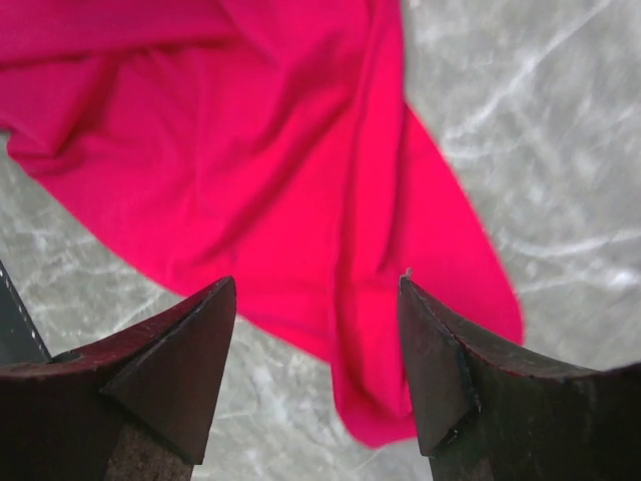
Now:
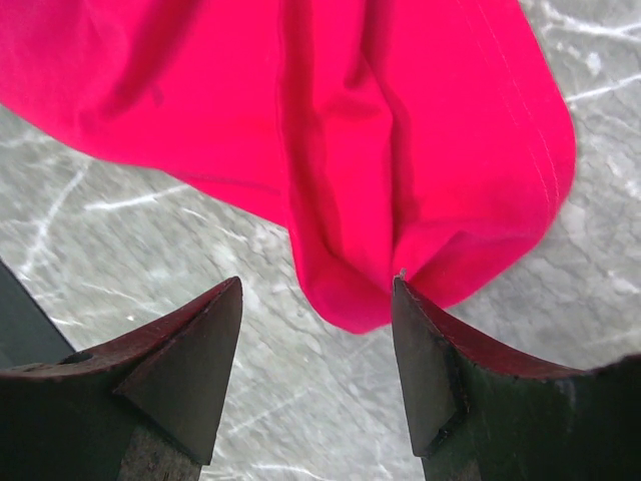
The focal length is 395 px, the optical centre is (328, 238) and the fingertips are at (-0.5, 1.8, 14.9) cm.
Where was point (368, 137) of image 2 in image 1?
[387, 304]
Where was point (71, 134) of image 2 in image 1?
[160, 276]
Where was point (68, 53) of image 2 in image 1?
[169, 220]
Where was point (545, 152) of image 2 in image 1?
[502, 324]
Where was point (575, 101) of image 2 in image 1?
[520, 292]
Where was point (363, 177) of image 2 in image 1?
[382, 330]
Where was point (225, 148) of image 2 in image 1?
[279, 298]
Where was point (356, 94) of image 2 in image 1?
[381, 277]
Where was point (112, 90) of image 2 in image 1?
[203, 251]
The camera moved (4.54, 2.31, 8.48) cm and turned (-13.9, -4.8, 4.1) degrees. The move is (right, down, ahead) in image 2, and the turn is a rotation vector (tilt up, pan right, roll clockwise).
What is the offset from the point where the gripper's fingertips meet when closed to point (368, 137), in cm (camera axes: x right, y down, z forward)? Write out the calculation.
Match in image 1: (387, 304)
Lens distortion: small
Corrected for the turn = (387, 304) rotated by (13.9, 4.8, -4.1) degrees = (422, 202)
Shift in y = 202 - 137 = 65 px
Pixels from centre = 202 - 238 = -36 px
Depth = (focal length * move down - pixels from centre * move ahead) / shift = (395 * 2.31 - (-36) * 8.48) / 65 = (912.45 - (-305.28)) / 65 = 1217.73 / 65 = 18.7 cm
Right of the camera = (x - centre x) * depth / focal length = (368 - 328) * 18.7 / 395 = 1.9 cm
Down from the camera = (y - centre y) * depth / focal length = (137 - 238) * 18.7 / 395 = -4.8 cm
From the fingertips = (right, down, depth) - fingertips = (1.9, -4.8, 18.7) - (-0.5, 1.8, 14.9) = (2.4, -6.6, 3.8) cm
Between the fingers? no
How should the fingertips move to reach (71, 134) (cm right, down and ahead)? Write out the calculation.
Match in image 1: (160, 276)
Lens distortion: small
Corrected for the turn = (160, 276) rotated by (13.9, 4.8, -4.1) degrees = (197, 190)
Shift in x = 197 - 71 = 126 px
Pixels from centre = 197 - 328 = -131 px
Depth = (focal length * move right - pixels from centre * move ahead) / shift = (395 * 4.54 - (-131) * 8.48) / 126 = (1793.3 - (-1110.88)) / 126 = 2904.18 / 126 = 23.0 cm
Right of the camera = (x - centre x) * depth / focal length = (71 - 328) * 23.0 / 395 = -15.0 cm
Down from the camera = (y - centre y) * depth / focal length = (134 - 238) * 23.0 / 395 = -6.1 cm
From the fingertips = (right, down, depth) - fingertips = (-15.0, -6.1, 23.0) - (-0.5, 1.8, 14.9) = (-14.5, -7.9, 8.1) cm
Between the fingers? no
